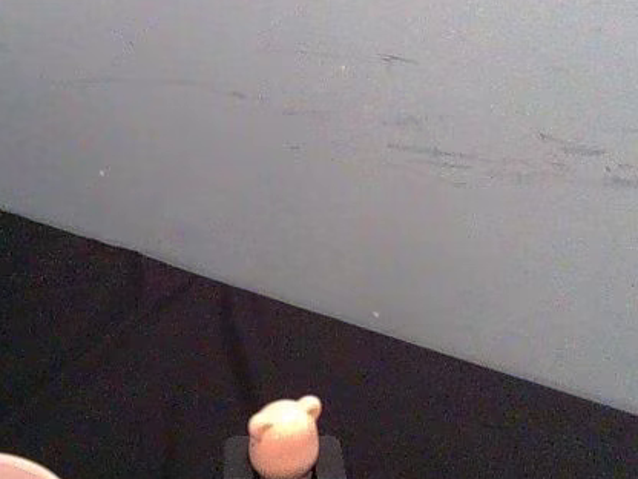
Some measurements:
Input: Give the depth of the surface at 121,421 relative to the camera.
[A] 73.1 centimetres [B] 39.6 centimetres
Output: B
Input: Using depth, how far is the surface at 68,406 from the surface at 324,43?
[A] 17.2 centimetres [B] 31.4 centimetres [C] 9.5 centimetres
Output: B
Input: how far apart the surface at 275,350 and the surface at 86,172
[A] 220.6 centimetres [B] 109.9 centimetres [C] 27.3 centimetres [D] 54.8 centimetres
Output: C
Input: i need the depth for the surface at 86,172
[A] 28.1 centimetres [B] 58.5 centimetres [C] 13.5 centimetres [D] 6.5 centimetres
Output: B
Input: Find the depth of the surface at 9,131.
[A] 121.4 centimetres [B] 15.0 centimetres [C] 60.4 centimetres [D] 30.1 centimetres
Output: C
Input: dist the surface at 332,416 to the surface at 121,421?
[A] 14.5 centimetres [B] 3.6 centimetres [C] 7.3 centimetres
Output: A
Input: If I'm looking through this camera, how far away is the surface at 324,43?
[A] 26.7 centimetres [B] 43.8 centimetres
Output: B
